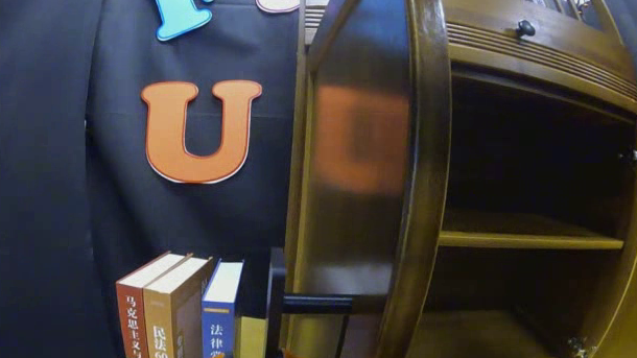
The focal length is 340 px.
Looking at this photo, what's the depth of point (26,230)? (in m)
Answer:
0.498 m
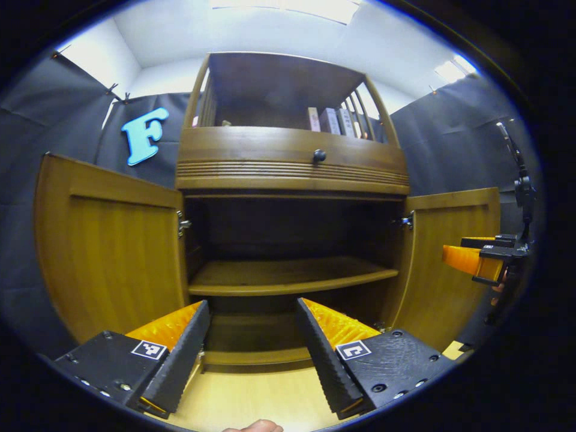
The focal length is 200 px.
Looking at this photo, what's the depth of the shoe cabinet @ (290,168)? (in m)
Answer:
0.355 m
